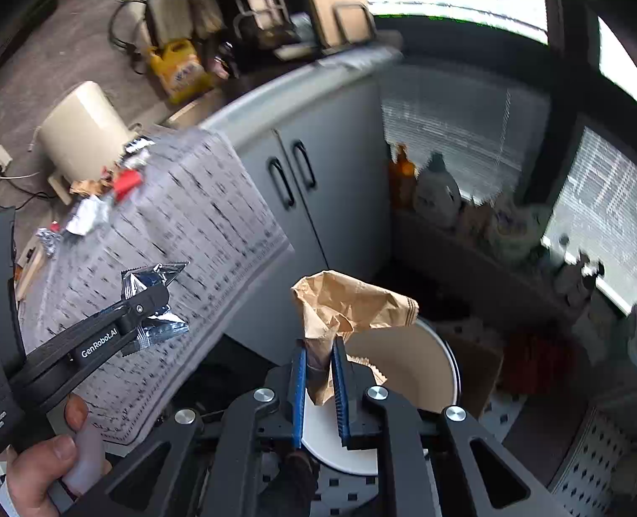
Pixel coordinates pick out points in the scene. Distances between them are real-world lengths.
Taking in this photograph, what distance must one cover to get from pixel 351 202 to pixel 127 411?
29.21 inches

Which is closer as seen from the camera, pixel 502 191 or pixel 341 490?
pixel 502 191

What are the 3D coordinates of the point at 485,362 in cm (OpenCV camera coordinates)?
(43.5, 26.0, 52.5)

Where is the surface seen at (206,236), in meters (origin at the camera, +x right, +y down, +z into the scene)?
(-0.180, -0.037, 0.387)

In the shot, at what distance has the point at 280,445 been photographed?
0.059 m

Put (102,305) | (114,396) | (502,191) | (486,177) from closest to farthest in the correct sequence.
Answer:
(102,305), (114,396), (502,191), (486,177)

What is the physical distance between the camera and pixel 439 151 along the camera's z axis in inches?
27.57

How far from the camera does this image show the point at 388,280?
1.106 meters

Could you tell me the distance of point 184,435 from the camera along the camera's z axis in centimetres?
5.2

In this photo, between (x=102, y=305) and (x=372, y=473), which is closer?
(x=372, y=473)

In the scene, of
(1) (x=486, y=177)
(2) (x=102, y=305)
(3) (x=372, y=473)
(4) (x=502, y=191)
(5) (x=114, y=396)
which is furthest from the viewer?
(1) (x=486, y=177)

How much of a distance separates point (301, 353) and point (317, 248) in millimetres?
576

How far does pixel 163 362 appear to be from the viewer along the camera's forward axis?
39.9cm

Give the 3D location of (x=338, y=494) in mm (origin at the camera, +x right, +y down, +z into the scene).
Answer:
(83, 892, 671)

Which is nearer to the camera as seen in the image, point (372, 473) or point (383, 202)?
point (372, 473)

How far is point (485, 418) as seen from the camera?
70.0 centimetres

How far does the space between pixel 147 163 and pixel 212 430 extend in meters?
0.454

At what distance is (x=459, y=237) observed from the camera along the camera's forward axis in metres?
0.761

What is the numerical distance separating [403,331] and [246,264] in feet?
1.013

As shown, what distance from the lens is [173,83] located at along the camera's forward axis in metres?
0.573

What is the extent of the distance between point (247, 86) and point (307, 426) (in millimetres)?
833

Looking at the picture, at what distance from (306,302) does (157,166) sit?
1.158 feet

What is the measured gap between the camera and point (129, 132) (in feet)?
1.580
